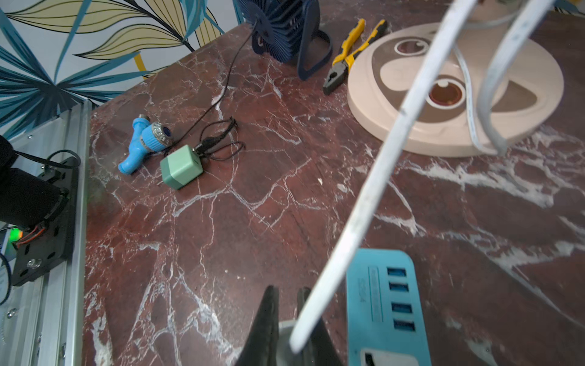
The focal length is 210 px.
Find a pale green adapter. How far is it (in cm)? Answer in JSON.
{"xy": [181, 168], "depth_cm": 26.9}
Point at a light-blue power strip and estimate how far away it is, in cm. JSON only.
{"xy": [387, 333], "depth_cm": 14.1}
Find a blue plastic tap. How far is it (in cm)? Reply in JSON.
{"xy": [151, 138], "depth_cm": 30.8}
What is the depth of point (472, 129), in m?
0.205
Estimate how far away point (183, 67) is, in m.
0.469
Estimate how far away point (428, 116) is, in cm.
22.0
